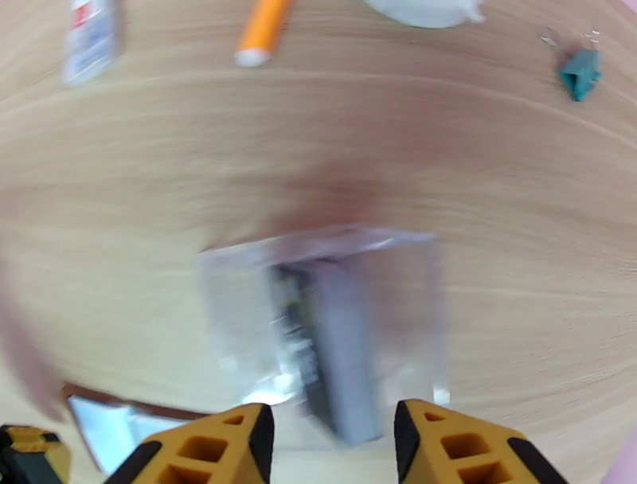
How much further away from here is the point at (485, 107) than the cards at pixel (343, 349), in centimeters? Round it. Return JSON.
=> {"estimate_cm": 4}
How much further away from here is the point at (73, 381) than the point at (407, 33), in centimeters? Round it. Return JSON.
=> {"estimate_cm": 3}
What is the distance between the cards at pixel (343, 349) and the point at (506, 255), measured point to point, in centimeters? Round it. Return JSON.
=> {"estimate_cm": 13}
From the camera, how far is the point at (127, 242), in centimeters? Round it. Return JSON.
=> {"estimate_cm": 18}
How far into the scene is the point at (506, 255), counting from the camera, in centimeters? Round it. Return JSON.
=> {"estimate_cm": 19}
